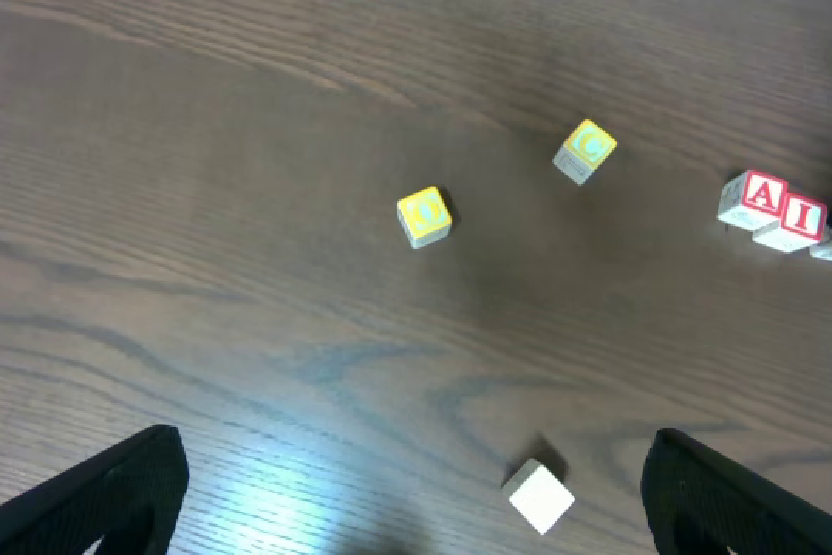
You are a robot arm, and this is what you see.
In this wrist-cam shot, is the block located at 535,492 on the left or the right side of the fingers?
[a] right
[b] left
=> a
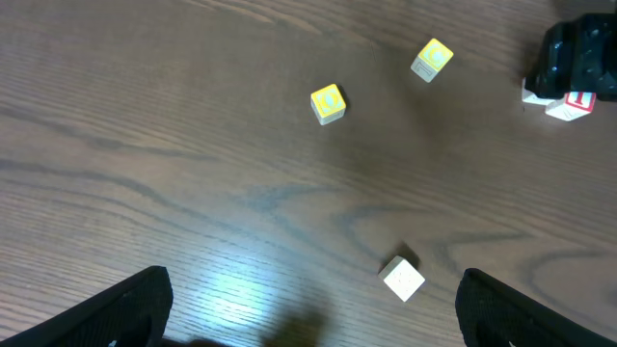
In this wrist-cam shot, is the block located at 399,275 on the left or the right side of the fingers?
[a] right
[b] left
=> a
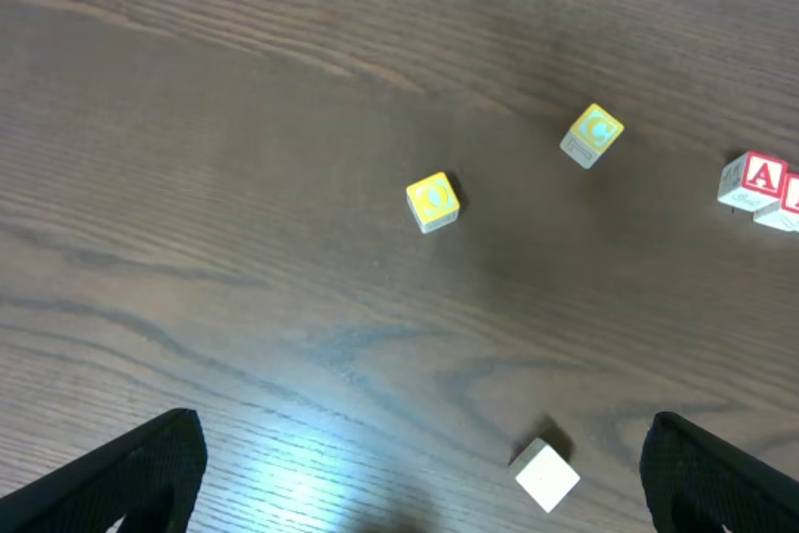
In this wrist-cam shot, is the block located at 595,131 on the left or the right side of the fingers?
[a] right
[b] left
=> a
